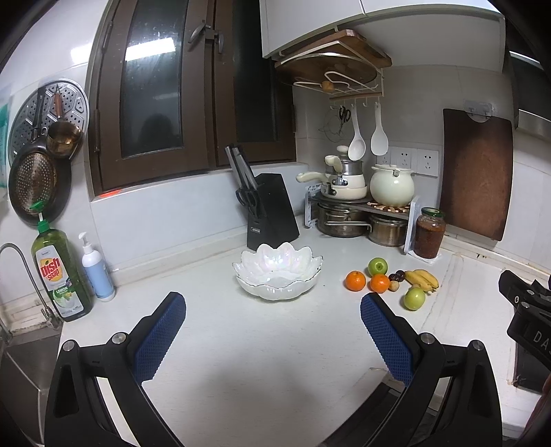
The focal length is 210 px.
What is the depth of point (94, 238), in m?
0.412
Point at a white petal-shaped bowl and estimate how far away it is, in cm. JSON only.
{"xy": [278, 273], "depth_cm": 51.8}
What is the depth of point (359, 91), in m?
0.562
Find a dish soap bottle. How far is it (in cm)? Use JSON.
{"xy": [92, 261], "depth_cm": 36.0}
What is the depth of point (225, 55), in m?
0.528
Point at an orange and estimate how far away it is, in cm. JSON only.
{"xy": [354, 281], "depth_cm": 42.7}
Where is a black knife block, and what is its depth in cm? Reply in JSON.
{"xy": [274, 227], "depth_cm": 63.5}
